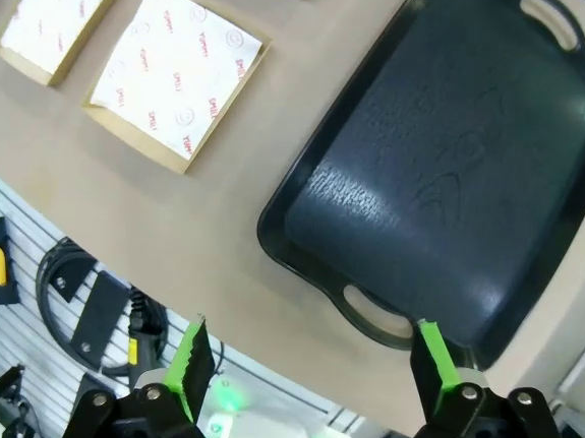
Operator: What distance is pixel 491,343 from the camera at? (Unit: metres) No need to be exact. Number only.
Robot: 0.34
Operator: Estimate the distance from the camera to pixel 171,160. (Unit: metres) No need to be exact. Number only.
Robot: 0.33
Operator: Camera distance of pixel 106,384? (Unit: metres) No need to be exact. Number only.
Robot: 0.52
